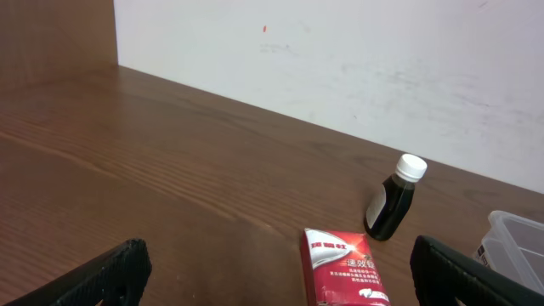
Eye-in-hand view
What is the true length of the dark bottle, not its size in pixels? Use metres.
0.116

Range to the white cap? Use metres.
0.308

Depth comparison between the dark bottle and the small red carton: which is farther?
dark bottle

